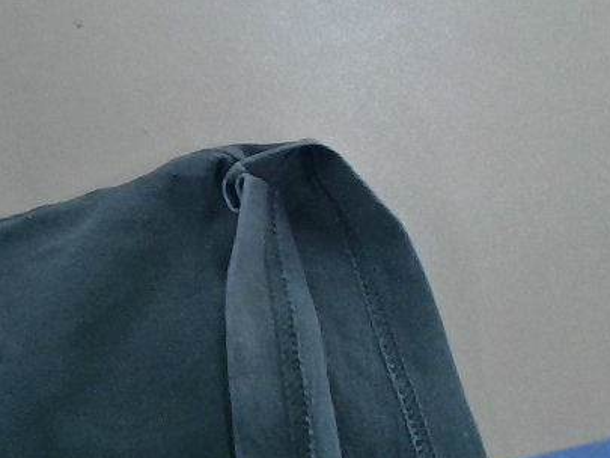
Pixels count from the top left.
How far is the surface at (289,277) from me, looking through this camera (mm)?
214 mm

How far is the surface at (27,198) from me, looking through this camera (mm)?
234 mm

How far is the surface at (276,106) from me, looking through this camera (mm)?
250 mm

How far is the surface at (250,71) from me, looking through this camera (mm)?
253 mm

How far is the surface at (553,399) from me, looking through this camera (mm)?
225 mm

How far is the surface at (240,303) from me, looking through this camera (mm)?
211 mm

